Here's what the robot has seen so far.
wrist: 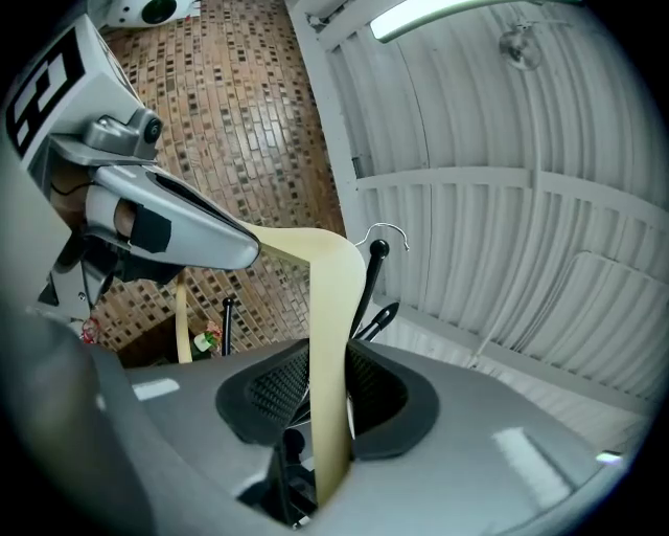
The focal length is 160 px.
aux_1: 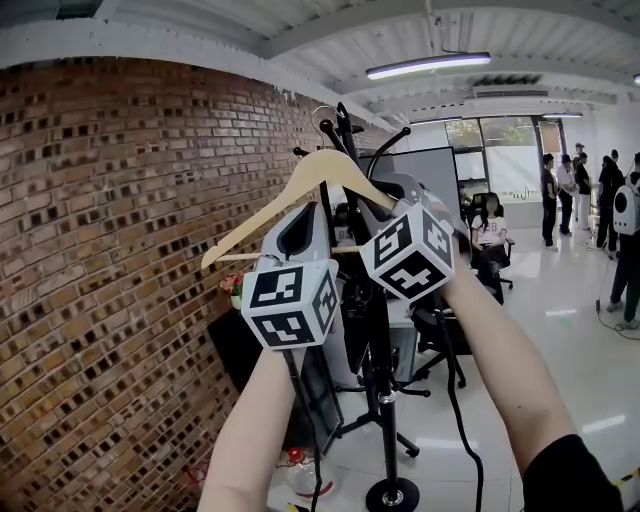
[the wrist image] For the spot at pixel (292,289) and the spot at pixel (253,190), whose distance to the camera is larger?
the spot at pixel (292,289)

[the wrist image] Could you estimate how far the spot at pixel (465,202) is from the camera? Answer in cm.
88.2 centimeters

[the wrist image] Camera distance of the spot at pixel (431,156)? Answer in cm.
89.8 centimeters

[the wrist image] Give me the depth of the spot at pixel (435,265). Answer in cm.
129.0 centimeters

